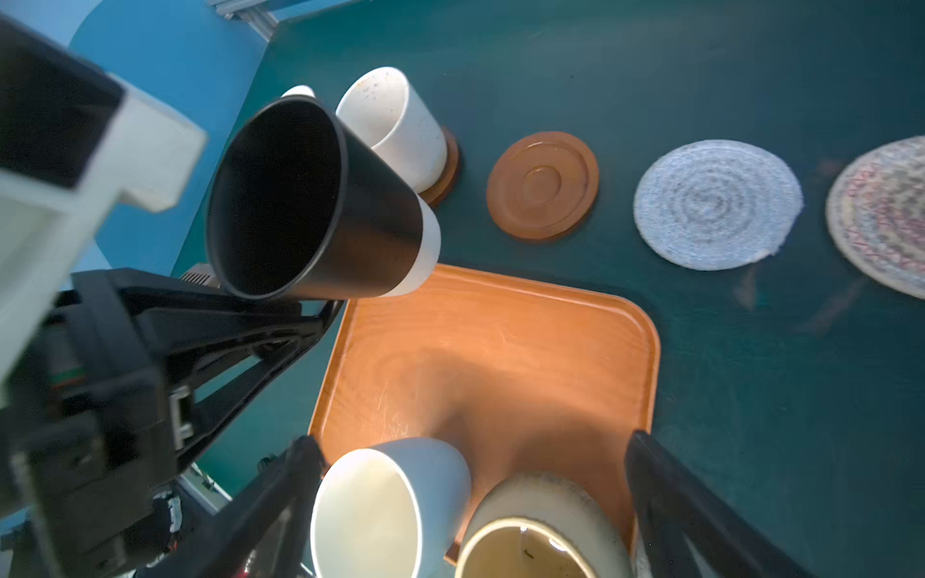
### Where is the brown wooden coaster seen at (x=544, y=179) relative to my fingertips, in my own frame? (Unit: m)
The fingertips need to go 0.083 metres right, 0.015 metres up and 0.262 metres forward.

### What is the lateral distance, with direction, from the gripper tips to the light blue cup seen at (x=393, y=492)? (Unit: m)
About 0.057 metres left.

### According to the camera on the gripper, do we move up or down to point at the light blue cup seen at (x=393, y=492)?
Shift down, then it points at the light blue cup seen at (x=393, y=492).

### The light blue cup seen at (x=393, y=492) — how far ahead of the fingertips along the approach axis? (Unit: m)
0.099 metres in the pointing direction.

